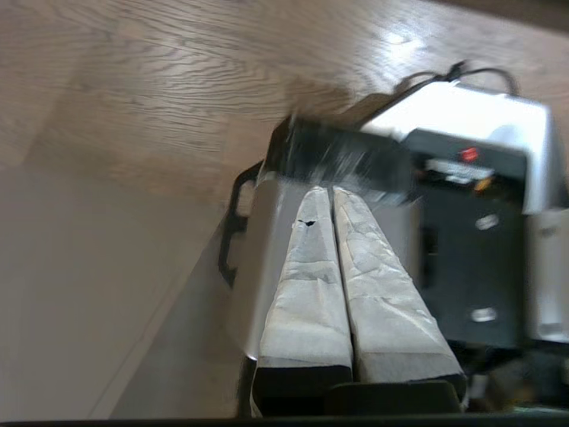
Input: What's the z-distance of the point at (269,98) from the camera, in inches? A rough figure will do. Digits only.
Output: 39
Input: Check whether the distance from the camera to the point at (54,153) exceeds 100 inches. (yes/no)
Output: no
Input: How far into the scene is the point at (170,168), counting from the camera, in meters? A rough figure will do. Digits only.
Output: 1.02
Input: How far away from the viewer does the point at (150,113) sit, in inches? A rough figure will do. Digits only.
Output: 40
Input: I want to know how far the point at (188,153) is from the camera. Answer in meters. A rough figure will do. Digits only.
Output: 1.03
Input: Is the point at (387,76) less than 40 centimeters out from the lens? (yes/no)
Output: no
